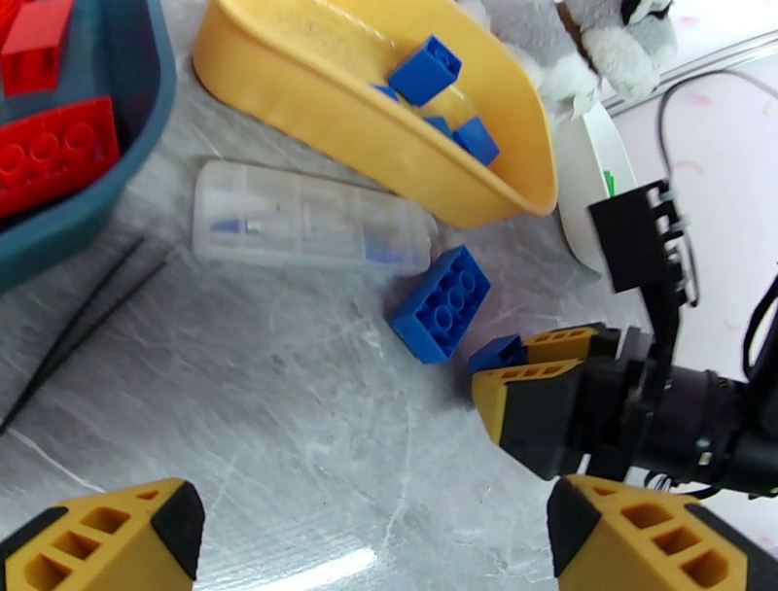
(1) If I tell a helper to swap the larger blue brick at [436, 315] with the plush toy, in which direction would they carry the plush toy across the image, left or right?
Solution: left
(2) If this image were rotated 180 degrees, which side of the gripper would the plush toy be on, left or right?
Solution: left
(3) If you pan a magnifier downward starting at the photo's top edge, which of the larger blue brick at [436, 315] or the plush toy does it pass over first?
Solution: the plush toy
